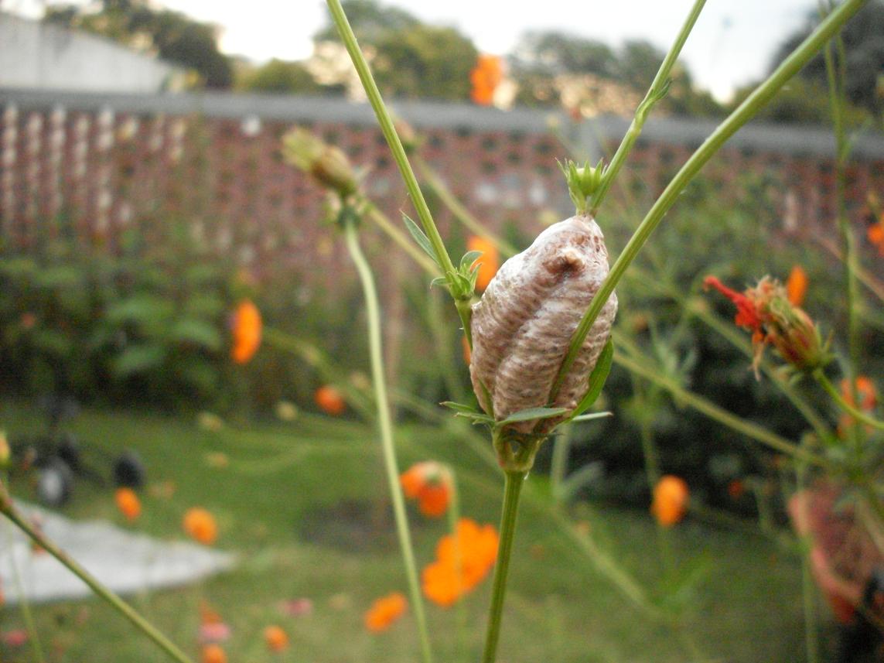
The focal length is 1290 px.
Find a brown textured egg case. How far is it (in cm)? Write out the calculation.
Location: (540, 322)
Edge pixels: (500, 419), (585, 216)
Apparent span = sqrt((585 - 500)^2 + (419 - 216)^2) = 220 px
True span: about 2.6 cm
Distance from the camera = focal length * true span / apparent span = 1290 * 2.6 / 220 = 15.2 cm
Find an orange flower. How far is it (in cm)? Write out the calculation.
Location: (775, 323)
Edge pixels: (708, 276), (824, 365)
Apparent span = sqrt((824 - 708)^2 + (365 - 276)^2) = 146 px
True span: about 2.4 cm
Distance from the camera = focal length * true span / apparent span = 1290 * 2.4 / 146 = 21.2 cm
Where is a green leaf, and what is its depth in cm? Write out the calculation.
Location: (597, 379)
Edge pixels: (572, 419), (612, 340)
Apparent span = sqrt((612 - 572)^2 + (419 - 340)^2) = 89 px
True span: about 1.1 cm
Distance from the camera = focal length * true span / apparent span = 1290 * 1.1 / 89 = 15.9 cm
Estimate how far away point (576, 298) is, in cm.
15.1
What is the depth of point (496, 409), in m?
0.15
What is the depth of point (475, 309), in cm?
15.6
